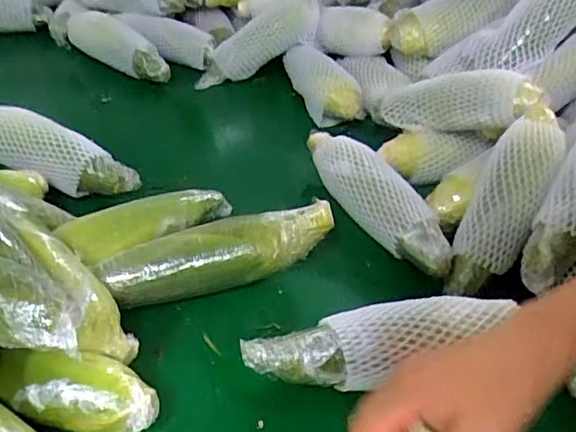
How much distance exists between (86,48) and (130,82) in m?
0.138

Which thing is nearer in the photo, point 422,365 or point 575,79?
point 422,365

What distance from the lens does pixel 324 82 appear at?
0.879 metres

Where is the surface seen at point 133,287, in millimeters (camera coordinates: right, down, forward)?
(-153, 71, 561)

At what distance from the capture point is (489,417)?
316 mm

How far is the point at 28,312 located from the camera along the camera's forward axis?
0.369 meters

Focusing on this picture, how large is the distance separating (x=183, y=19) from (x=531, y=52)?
59.0cm

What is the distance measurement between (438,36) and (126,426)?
697mm

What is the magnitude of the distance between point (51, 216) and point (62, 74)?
1.604 ft

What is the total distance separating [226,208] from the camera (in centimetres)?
68.7

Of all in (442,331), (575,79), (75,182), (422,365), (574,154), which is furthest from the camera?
(575,79)

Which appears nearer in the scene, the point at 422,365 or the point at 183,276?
the point at 422,365

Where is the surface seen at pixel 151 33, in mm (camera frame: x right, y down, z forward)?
(-238, -319, 991)

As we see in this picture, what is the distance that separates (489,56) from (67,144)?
0.562 m

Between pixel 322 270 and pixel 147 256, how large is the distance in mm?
198

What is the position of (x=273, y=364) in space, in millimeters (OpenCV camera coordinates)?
(-12, 128, 494)

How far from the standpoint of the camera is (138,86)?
0.962 metres

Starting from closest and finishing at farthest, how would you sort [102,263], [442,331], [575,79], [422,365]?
[422,365] < [442,331] < [102,263] < [575,79]

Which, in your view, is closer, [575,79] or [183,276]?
[183,276]

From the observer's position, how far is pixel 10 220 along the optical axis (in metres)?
0.493

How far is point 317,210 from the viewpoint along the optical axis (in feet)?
2.002

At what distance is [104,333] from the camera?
494 millimetres

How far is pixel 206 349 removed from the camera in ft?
1.825
